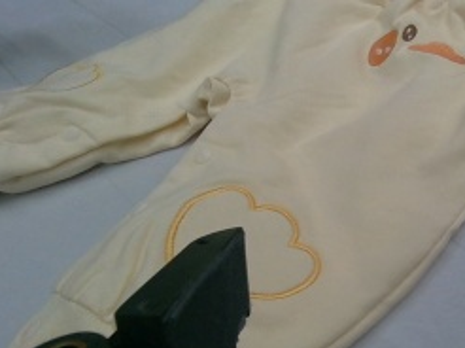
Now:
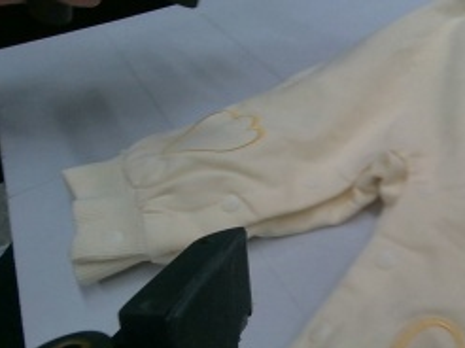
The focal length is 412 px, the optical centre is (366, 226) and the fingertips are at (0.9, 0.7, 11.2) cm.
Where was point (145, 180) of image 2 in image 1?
out of view
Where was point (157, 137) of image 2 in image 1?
[3, 91]
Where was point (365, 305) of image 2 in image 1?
[179, 187]
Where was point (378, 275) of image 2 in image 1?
[195, 168]
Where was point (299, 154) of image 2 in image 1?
[138, 91]
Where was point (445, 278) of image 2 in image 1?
[249, 162]
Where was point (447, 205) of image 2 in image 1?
[260, 113]
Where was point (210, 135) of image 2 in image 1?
[53, 82]
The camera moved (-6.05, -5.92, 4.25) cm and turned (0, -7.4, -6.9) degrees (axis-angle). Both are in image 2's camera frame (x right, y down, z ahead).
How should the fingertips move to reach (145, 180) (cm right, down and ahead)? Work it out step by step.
Same point in image 1: out of view, so can't triangulate
Depth ≈ 21.1 cm
Right of the camera = (x - centre x) * depth / focal length = (145 - 366) * 21.1 / 412 = -11.3 cm
Down from the camera = (y - centre y) * depth / focal length = (180 - 226) * 21.1 / 412 = -2.4 cm
From the fingertips = (right, down, depth) - fingertips = (-11.3, -2.4, 21.1) - (0.9, 0.7, 11.2) = (-12.2, -3.1, 9.9) cm
Would closing now pinch that exact spot? no
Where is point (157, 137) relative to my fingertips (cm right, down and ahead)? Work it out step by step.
Same point in image 1: (3, 91)
Lens distortion: small
With the camera's turn undone = (3, 91) rotated by (0, 7.4, 6.9) degrees = (105, 68)
Shift in y = 68 - 137 = -69 px
Pixels from centre = 68 - 226 = -158 px
Depth = (focal length * move down - pixels from centre * move ahead) / shift = (412 * (-5.92) - (-158) * 4.25) / (-69) = (-2439.04 - (-671.5)) / (-69) = -1767.54 / (-69) = 25.6 cm
Right of the camera = (x - centre x) * depth / focal length = (157 - 366) * 25.6 / 412 = -13.0 cm
Down from the camera = (y - centre y) * depth / focal length = (137 - 226) * 25.6 / 412 = -5.5 cm
From the fingertips = (right, down, depth) - fingertips = (-13.0, -5.5, 25.6) - (0.9, 0.7, 11.2) = (-13.9, -6.2, 14.4) cm
Would closing now pinch that exact spot? no
